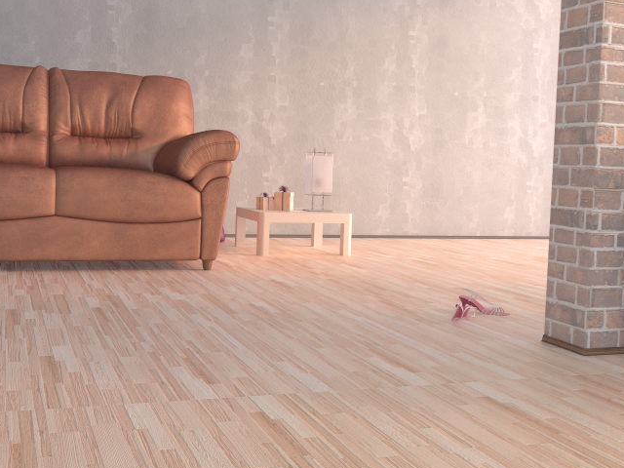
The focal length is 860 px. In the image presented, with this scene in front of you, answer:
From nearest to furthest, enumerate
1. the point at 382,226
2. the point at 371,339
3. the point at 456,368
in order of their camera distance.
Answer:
the point at 456,368 → the point at 371,339 → the point at 382,226

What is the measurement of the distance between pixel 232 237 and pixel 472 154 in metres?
1.92

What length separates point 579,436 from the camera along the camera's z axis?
5.56 ft

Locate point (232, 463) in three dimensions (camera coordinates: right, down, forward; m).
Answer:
(-0.13, 0.39, 1.48)

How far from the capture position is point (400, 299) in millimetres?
3354

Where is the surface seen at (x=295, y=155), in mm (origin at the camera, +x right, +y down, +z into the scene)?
(-110, -540, 5939)

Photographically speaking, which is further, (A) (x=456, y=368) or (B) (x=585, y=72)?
(B) (x=585, y=72)

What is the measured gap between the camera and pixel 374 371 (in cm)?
217

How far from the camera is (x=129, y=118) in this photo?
451 cm

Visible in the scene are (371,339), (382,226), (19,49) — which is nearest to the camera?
(371,339)

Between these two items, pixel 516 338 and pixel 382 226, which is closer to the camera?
pixel 516 338

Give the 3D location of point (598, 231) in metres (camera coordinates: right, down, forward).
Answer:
(0.81, -0.01, 2.42)

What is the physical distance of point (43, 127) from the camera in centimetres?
437

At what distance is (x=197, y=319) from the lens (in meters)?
2.80

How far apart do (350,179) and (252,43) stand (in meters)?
1.16

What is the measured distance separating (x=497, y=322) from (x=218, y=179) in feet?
5.26

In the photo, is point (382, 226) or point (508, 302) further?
point (382, 226)

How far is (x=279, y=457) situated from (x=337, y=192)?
4.60 m

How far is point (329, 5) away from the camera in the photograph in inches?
233

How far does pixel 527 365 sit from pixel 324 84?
3946mm

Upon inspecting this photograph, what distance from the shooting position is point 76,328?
260 centimetres

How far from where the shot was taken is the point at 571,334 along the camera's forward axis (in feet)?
8.20

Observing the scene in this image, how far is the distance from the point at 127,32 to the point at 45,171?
1.99 metres
